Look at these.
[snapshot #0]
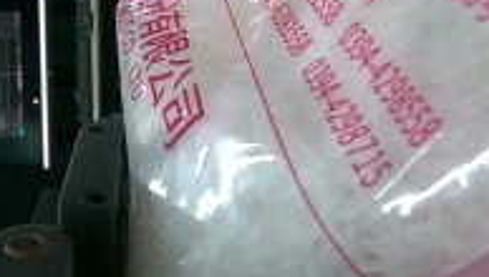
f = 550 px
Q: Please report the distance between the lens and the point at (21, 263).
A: 0.069 meters
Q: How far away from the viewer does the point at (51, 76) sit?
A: 1.687 meters
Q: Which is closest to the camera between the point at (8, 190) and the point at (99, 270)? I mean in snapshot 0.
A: the point at (99, 270)
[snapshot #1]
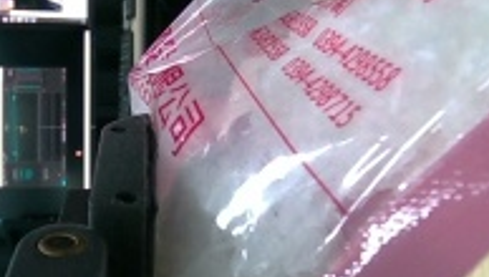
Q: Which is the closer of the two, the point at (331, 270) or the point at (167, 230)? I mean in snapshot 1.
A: the point at (331, 270)
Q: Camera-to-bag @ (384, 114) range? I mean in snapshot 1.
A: 0.079 meters
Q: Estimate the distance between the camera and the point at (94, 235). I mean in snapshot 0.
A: 0.083 meters
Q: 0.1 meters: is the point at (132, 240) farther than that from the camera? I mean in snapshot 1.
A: no
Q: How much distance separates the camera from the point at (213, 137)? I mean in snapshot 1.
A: 0.098 meters
